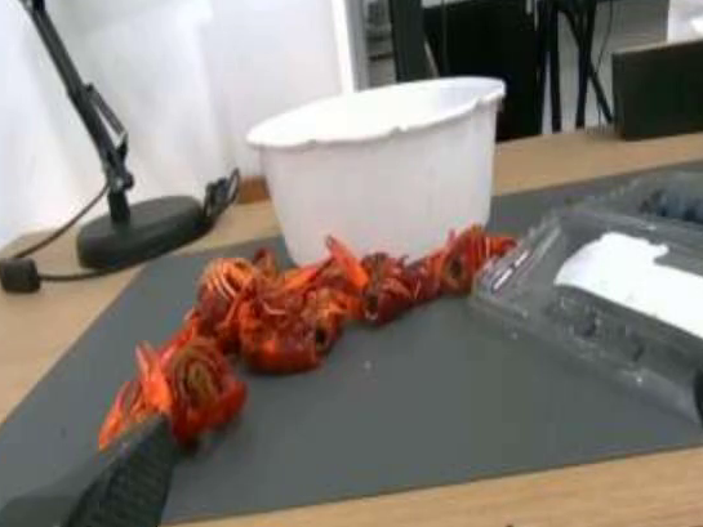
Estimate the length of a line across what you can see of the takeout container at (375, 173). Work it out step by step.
Real size: about 18.2 cm
Endpoints: (269, 187), (492, 159)
Apparent size = sqrt((492 - 269)^2 + (187 - 159)^2) = 225 px
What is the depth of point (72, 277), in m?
0.647
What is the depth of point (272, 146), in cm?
49.1
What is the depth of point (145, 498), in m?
0.107
